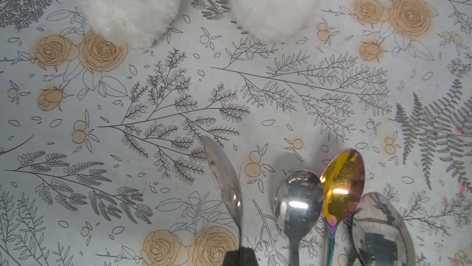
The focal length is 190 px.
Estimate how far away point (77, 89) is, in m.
0.151
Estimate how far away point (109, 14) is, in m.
0.124
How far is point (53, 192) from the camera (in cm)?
14.0
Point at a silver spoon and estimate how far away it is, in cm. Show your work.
Location: (383, 242)
Edge pixels: (361, 261), (413, 246)
Span in the image = sqrt((413 - 361)^2 + (261 - 246)^2) = 54 px
Actual span ≈ 4.1 cm
Depth = focal length * actual span / span in the image = 190 * 4.1 / 54 = 14.4 cm
